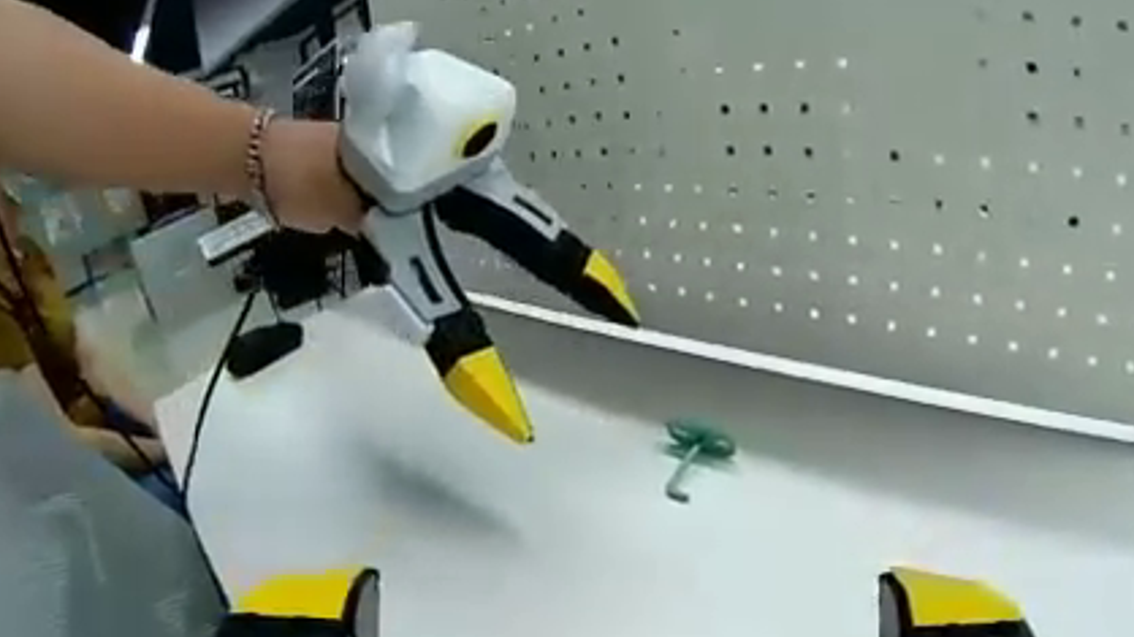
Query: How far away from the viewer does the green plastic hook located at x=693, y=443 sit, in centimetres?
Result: 32.4
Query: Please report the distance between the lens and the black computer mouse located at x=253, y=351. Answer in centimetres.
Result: 52.4
